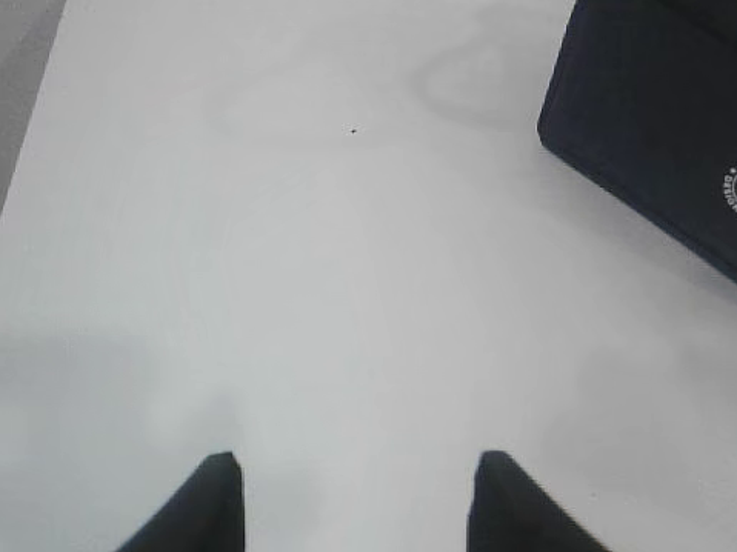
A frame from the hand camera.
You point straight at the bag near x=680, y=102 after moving 15.8 centimeters to the right and 3.4 centimeters up.
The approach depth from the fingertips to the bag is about 27.5 centimeters.
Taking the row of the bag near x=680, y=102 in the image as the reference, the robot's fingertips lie below it.
